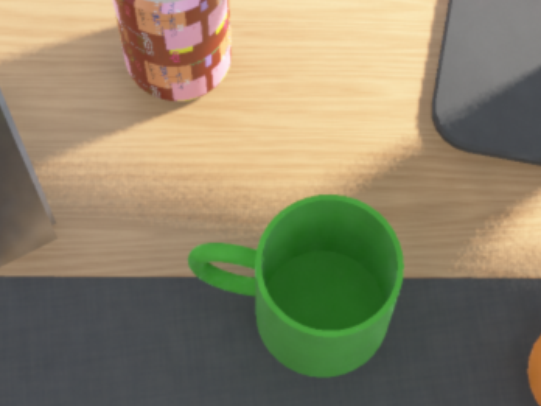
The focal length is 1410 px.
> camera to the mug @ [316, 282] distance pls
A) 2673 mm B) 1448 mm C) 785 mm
C
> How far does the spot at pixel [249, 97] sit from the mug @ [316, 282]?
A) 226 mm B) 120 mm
B
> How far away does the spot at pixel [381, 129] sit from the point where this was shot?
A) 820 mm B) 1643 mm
A
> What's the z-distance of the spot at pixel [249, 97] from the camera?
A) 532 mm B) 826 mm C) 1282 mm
B
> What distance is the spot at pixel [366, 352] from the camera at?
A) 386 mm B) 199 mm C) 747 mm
C
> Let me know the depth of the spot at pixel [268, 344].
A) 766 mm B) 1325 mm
A
